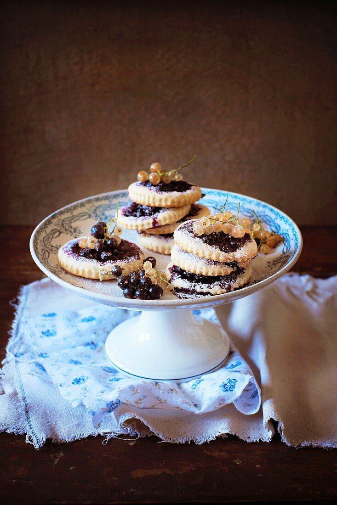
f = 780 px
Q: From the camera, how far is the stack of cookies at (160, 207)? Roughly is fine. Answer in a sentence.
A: The stack of cookies at (160, 207) sits 73 centimetres from the camera.
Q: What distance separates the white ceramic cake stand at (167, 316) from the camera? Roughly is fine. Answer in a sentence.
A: The white ceramic cake stand at (167, 316) sits 70 centimetres from the camera.
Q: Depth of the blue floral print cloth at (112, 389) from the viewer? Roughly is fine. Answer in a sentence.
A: The blue floral print cloth at (112, 389) appears at a camera distance of 66 centimetres.
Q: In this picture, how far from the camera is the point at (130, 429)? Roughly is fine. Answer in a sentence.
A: The point at (130, 429) lies at roughly 63 centimetres from the camera.
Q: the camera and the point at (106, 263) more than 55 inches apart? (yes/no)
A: No.
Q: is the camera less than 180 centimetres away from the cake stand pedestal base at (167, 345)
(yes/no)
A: Yes.
